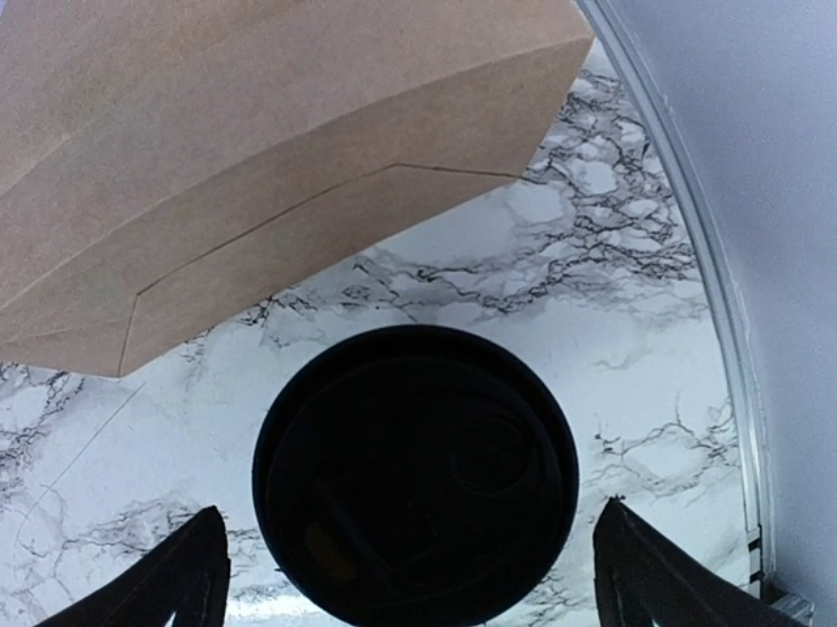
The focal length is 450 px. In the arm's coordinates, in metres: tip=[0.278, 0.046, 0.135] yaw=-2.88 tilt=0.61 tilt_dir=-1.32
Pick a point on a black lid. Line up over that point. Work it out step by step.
Black lid: pixel (416, 466)
Spot straight below the gripper: (411, 510)
Error right in the image ≈ 0.001 m
Error up in the image ≈ 0.013 m
Image right, in the arm's axes = (cos(yaw), sin(yaw)) = (cos(-2.88), sin(-2.88)) = (-0.966, -0.259)
Image up, in the arm's axes = (-sin(yaw), cos(yaw)) = (0.259, -0.966)
Move = error right * image right + error up * image up = 0.001 * (-0.966, -0.259) + 0.013 * (0.259, -0.966) = (0.002, -0.013) m
Goal = tip + move = (0.278, 0.046) + (0.002, -0.013) = (0.280, 0.033) m
Length of the move = sqrt(0.002^2 + (-0.013)^2) = 0.013 m
Lined up to begin with (within 0.02 m)? 0.013 < 0.02, so yes
